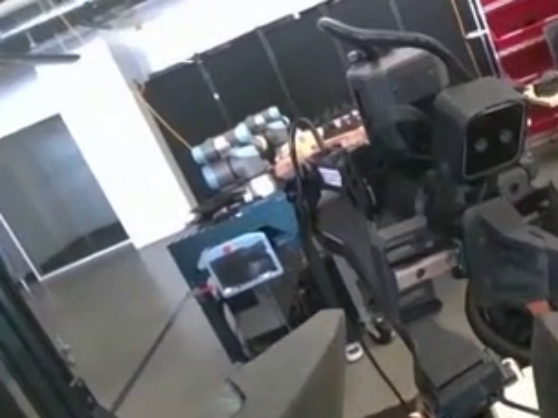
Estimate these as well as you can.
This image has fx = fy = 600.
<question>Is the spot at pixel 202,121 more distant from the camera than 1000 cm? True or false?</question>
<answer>False</answer>
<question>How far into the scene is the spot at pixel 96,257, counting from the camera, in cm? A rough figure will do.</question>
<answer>Approx. 550 cm</answer>
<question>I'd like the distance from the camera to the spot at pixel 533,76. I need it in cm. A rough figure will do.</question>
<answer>Approx. 384 cm</answer>
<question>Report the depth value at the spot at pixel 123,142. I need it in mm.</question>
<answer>Approx. 5045 mm</answer>
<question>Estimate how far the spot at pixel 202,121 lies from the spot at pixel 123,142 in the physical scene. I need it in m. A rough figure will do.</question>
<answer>Approx. 0.74 m</answer>
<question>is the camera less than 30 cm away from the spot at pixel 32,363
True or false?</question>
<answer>False</answer>
